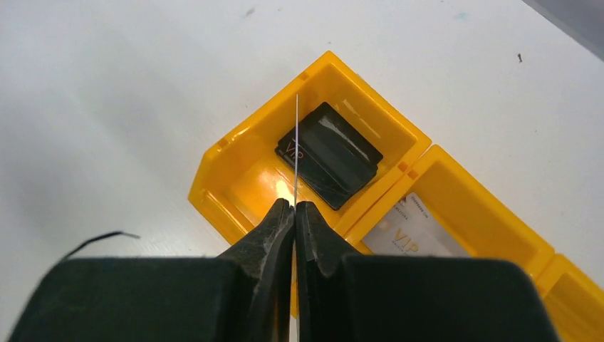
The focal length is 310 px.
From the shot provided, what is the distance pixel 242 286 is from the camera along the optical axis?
0.143 ft

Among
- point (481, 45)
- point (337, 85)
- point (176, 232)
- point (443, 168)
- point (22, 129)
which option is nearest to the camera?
point (443, 168)

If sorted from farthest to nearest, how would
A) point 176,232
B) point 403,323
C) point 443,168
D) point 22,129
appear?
point 22,129
point 176,232
point 443,168
point 403,323

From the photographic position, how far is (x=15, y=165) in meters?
0.314

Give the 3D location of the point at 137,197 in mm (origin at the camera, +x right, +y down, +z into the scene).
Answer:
(-163, 28, 309)

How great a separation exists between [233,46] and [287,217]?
0.979 ft

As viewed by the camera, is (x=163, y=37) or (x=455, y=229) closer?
(x=455, y=229)

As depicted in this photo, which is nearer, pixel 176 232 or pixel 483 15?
pixel 176 232

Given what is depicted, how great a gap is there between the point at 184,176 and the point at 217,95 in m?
0.097

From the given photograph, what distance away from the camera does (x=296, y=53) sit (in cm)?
35.7

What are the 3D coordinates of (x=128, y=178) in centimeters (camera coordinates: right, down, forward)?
(-17.5, 0.9, 31.3)

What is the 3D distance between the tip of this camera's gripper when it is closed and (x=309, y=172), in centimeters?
16.0

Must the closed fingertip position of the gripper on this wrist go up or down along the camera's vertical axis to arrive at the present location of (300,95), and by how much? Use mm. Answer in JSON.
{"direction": "up", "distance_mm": 83}

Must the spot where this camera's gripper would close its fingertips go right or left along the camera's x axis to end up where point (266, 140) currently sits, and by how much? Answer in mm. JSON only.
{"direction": "left", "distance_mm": 29}

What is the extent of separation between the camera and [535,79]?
0.356 meters

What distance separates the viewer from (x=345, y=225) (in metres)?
0.229

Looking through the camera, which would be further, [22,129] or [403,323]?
[22,129]

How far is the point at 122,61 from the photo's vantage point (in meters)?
0.348

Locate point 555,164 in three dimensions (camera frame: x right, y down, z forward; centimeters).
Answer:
(27.7, -0.5, 32.9)

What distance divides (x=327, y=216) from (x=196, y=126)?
0.554 ft

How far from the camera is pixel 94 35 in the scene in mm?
356

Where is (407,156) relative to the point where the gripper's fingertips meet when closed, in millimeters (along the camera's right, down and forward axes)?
(88, -29, 94)

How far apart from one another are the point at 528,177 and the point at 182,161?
367 millimetres

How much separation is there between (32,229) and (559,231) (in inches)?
20.77

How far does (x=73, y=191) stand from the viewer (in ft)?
1.013

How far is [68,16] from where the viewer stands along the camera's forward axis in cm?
36.2

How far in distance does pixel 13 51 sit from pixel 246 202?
32.4 centimetres
